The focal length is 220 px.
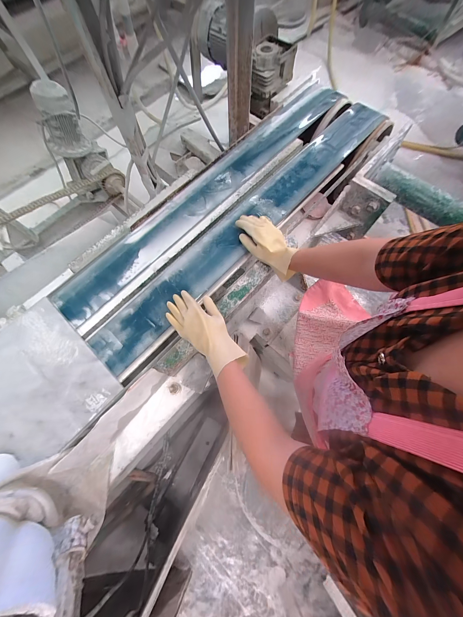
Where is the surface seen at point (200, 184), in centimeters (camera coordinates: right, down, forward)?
(-8.7, -35.1, 63.4)

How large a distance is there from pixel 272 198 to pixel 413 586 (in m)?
0.67

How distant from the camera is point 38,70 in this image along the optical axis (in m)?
1.50

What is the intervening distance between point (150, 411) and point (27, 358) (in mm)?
285

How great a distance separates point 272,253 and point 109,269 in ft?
1.33

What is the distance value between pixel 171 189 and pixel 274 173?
0.30 meters

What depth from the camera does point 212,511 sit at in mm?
994

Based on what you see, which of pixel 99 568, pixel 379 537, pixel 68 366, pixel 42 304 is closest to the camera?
pixel 379 537

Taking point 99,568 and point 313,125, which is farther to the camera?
point 99,568

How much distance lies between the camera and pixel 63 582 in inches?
12.97

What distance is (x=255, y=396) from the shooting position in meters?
0.34

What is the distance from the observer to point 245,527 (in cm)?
98.5

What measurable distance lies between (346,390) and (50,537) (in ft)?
1.71

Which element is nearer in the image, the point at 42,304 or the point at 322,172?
the point at 42,304

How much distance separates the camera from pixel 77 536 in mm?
375

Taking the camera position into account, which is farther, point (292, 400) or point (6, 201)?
point (6, 201)

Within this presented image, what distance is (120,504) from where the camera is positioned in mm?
947

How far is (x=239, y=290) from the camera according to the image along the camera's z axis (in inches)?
20.99

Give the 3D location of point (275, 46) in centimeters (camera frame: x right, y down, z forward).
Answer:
(13.6, -81.5, 69.4)

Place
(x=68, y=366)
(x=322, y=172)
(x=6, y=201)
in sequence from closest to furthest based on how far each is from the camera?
(x=68, y=366) < (x=322, y=172) < (x=6, y=201)

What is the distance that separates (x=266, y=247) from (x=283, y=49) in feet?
2.33

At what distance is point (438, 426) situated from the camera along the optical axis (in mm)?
154

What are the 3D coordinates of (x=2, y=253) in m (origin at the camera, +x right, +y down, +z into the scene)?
(-1.242, -0.298, 1.213)
